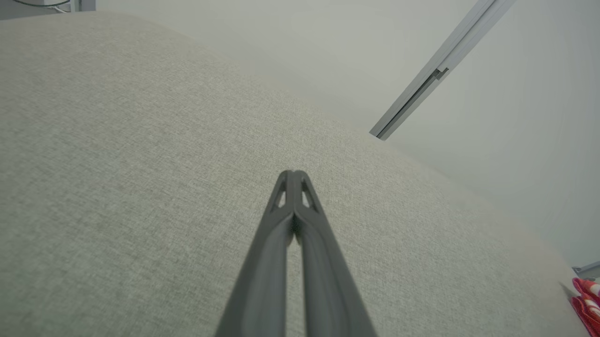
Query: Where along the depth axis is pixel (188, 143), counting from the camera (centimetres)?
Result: 21.1 cm
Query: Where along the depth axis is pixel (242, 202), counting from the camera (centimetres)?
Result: 19.2 cm
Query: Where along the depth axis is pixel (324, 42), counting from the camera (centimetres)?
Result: 61.8 cm
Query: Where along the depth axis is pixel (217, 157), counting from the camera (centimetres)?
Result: 21.3 cm
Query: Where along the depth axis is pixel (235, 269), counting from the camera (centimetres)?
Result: 15.6 cm
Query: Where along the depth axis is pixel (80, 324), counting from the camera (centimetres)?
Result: 11.0 cm
